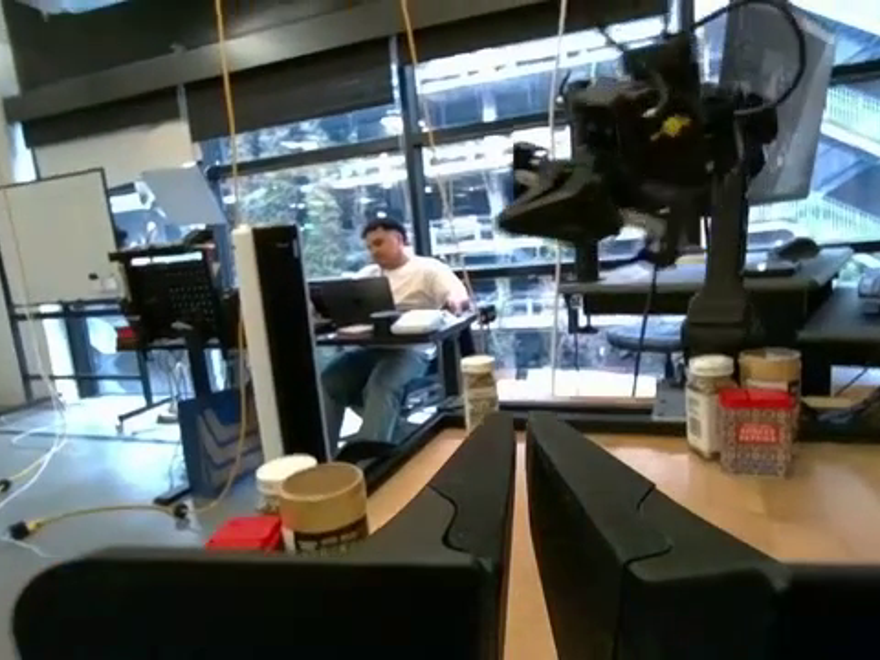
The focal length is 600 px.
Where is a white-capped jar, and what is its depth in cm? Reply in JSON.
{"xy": [710, 367], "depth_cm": 64.3}
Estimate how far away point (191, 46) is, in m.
3.736
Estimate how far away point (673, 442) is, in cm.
70.3
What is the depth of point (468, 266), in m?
3.524
